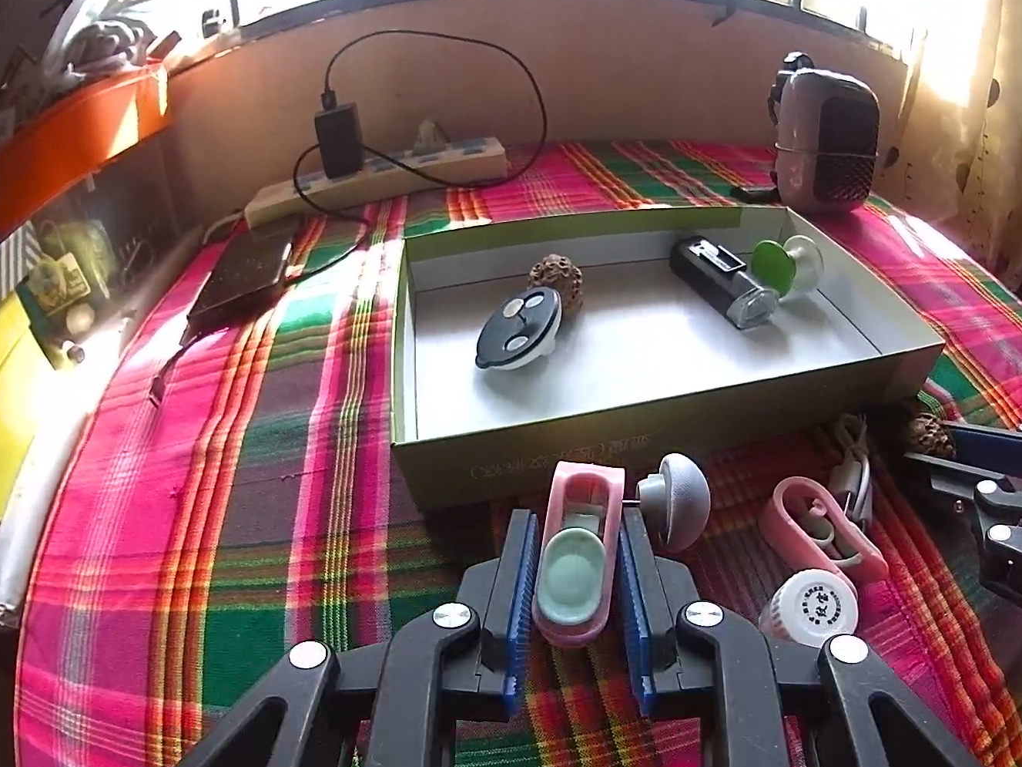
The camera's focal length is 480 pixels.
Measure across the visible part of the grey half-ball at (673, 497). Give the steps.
Actual span ≈ 2.1 cm
Opposite edges: (658, 471), (697, 539)
Apparent span = √((697 - 658)² + (539 - 471)²) = 78 px
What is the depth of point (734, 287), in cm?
22.5
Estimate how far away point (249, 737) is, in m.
0.046
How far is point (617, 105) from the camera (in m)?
0.485
